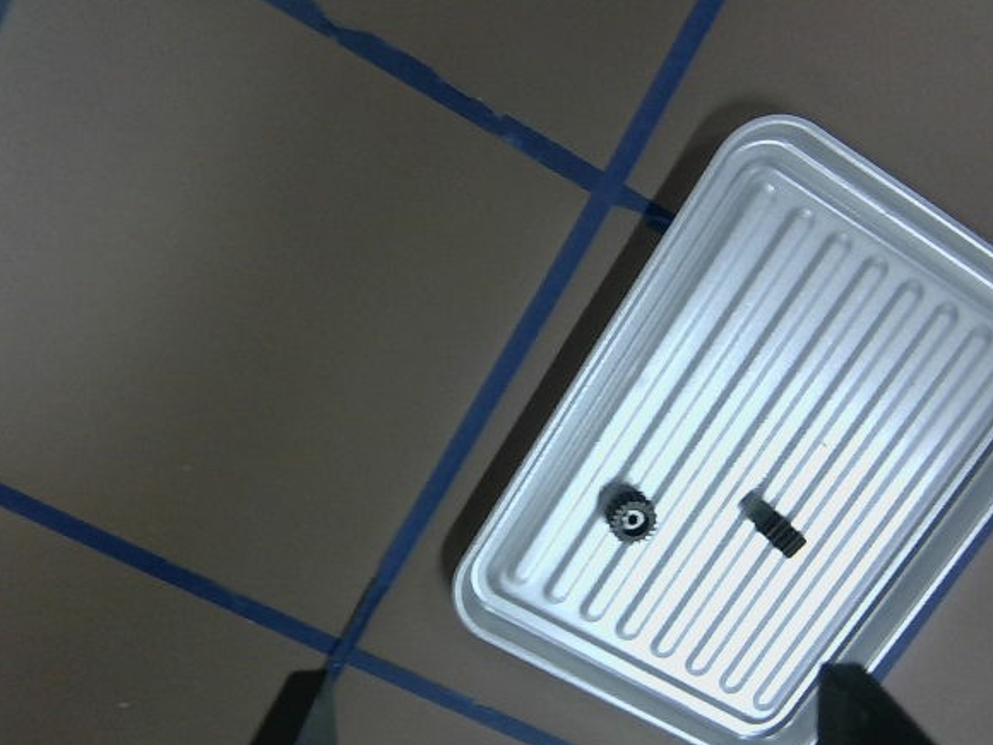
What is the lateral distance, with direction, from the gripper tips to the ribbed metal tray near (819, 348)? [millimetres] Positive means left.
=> -121
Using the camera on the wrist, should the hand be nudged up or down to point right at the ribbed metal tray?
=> up
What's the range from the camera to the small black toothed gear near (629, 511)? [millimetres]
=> 349
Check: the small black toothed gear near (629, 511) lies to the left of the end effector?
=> no
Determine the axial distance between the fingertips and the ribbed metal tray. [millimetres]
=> 196
